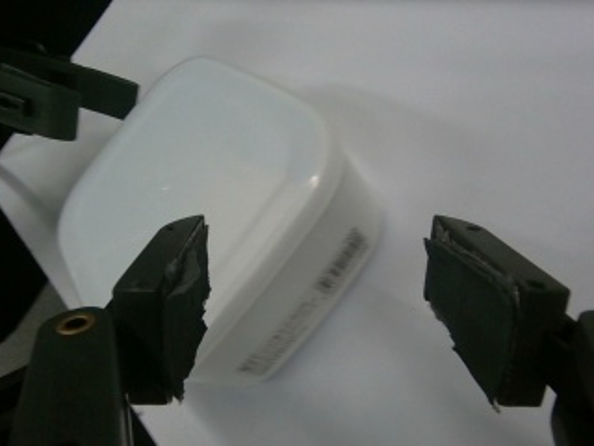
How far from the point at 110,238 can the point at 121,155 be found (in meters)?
0.044

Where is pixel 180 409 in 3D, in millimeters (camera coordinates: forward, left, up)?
(192, 56, -90)

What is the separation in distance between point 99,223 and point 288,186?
96 mm

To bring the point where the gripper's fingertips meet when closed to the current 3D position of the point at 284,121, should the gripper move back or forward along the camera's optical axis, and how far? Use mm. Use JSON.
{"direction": "forward", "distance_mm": 35}

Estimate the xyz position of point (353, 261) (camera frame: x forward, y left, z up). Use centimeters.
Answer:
(17.1, -2.4, -1.6)

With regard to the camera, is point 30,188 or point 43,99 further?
point 30,188

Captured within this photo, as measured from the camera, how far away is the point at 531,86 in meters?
0.172

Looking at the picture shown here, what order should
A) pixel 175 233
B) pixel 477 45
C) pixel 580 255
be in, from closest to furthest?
pixel 175 233 → pixel 580 255 → pixel 477 45

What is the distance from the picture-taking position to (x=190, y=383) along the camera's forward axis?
0.195 metres

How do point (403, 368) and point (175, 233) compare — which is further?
point (403, 368)

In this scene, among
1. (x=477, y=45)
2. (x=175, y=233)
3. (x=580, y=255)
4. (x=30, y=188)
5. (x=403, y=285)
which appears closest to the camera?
(x=175, y=233)

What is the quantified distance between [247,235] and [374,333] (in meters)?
0.067

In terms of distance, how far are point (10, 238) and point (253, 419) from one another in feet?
4.428

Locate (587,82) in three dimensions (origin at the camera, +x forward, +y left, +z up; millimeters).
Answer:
(161, -114, 55)

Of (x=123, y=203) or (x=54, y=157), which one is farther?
(x=54, y=157)

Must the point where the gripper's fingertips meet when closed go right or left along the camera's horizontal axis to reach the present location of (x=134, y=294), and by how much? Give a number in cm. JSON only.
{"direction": "left", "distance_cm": 3.2}

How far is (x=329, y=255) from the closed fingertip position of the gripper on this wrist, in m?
0.045

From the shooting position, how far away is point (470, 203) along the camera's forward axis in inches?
6.48

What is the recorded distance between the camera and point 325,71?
23.7 centimetres

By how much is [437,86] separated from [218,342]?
0.502ft

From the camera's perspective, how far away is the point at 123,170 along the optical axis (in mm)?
186

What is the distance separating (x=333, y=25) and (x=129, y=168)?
156mm

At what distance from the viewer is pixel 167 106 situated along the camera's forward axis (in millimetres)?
187

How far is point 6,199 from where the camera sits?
0.388 metres

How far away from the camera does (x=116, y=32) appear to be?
1.374 ft

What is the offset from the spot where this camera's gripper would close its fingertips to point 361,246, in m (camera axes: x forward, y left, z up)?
(0.057, -0.022, -0.003)

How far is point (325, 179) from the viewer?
0.135 m
